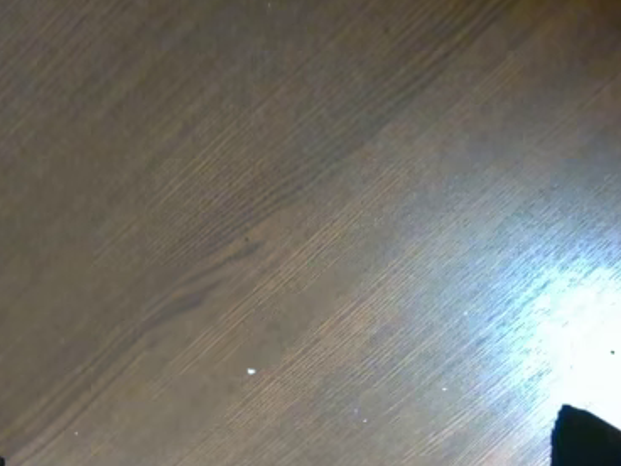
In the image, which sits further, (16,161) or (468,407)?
(468,407)

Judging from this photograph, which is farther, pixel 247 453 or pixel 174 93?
pixel 247 453

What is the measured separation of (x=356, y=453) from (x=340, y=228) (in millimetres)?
157

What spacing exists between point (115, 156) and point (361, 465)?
0.888 ft

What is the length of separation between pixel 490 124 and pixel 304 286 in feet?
0.522

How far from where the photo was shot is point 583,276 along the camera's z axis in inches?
15.10

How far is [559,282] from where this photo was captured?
15.06 inches

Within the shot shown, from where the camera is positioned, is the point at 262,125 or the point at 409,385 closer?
the point at 262,125

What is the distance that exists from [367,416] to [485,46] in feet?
0.837

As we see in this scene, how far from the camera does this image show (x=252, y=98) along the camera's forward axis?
35.5 cm

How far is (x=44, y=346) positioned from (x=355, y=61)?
0.282 m

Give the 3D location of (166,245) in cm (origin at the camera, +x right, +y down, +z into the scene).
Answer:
(-9.7, 0.8, 35.8)

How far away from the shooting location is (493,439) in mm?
389

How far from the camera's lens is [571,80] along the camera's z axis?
1.216 ft

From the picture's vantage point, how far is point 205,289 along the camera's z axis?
1.191 ft

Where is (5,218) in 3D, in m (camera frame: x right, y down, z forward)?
(-0.205, -0.010, 0.347)

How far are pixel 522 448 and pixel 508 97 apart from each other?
0.779 ft

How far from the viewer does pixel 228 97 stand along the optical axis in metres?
0.353

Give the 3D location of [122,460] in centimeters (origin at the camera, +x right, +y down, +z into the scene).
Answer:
(-13.3, 16.0, 36.9)

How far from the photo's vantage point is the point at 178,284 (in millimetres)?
361

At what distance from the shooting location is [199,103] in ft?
1.156
